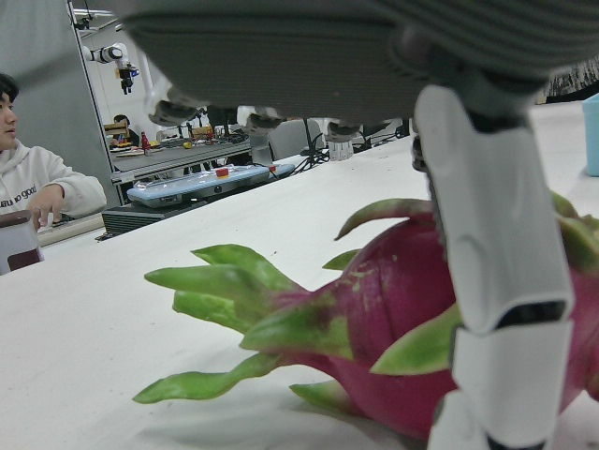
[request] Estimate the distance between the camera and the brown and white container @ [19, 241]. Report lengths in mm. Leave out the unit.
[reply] 656
